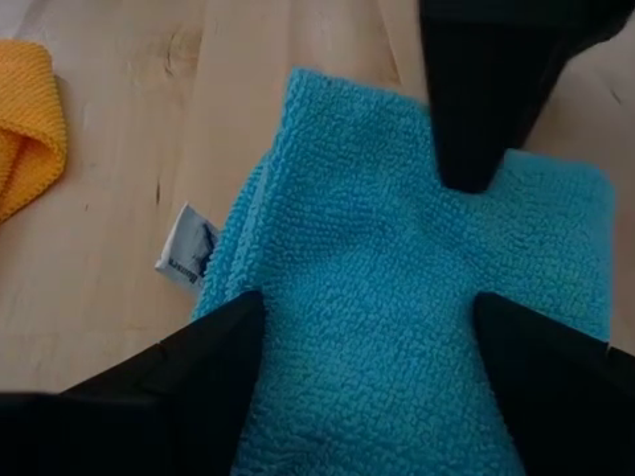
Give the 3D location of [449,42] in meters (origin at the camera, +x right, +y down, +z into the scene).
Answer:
(0.029, -0.043, 0.092)

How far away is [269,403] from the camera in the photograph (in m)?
0.09

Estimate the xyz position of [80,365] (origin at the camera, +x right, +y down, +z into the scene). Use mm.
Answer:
(-61, 33, 112)

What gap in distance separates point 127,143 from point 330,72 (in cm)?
8.3

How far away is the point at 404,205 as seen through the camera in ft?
0.36

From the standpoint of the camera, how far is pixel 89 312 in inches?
4.72

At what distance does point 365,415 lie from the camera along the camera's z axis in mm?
87

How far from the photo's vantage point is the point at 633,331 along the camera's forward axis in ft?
0.37

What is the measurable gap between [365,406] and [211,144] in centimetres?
10.7

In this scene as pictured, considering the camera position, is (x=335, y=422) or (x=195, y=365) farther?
(x=335, y=422)

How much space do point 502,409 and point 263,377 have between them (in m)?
0.05

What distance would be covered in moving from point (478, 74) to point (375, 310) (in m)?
0.06

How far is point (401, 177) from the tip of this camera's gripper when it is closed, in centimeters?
3.6

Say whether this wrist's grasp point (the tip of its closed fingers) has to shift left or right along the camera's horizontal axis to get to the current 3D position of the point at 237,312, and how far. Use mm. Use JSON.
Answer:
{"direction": "left", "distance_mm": 32}

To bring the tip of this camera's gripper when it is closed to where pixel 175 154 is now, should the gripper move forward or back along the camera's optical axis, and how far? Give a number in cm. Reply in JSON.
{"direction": "forward", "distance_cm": 4.5}

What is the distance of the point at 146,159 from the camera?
0.15 metres

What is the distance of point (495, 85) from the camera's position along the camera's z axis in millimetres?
92

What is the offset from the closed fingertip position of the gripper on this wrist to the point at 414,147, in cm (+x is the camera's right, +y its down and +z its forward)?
(1.1, -4.4, 0.5)

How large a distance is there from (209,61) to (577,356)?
0.568 feet

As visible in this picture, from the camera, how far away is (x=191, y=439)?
0.07 metres

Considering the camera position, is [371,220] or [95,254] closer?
[371,220]

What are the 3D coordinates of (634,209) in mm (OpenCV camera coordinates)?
(104, -9, 134)

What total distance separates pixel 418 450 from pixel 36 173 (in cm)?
14.6

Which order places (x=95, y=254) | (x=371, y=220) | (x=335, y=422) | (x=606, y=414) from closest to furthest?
(x=606, y=414) < (x=335, y=422) < (x=371, y=220) < (x=95, y=254)

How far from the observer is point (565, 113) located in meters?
0.16

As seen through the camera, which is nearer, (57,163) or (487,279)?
(487,279)

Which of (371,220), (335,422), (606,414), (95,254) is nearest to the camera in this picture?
(606,414)
